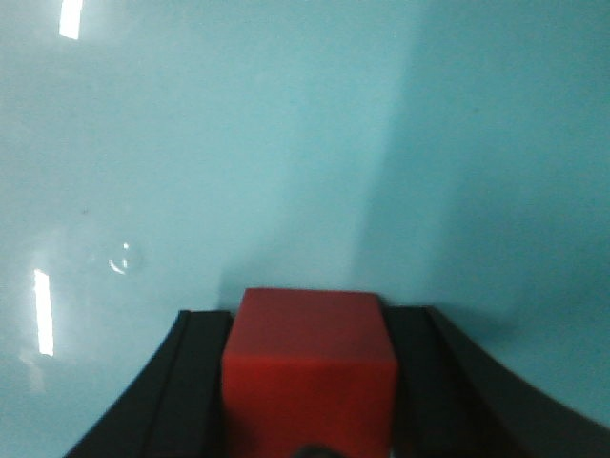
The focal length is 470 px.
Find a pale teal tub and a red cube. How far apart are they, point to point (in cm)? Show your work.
Pale teal tub: at (239, 143), depth ~ 12.4 cm
Red cube: at (310, 366), depth ~ 8.8 cm
Difference in the image plane ~ 5.0 cm
Depth difference = 12.4 - 8.8 = 3.6 cm
Distance = sqrt(difference in the image plane**2 + depth difference**2) = sqrt(5.0**2 + 3.6**2) = 6.2 cm
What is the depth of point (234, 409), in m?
0.090
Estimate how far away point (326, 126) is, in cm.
12.3
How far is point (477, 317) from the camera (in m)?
0.130
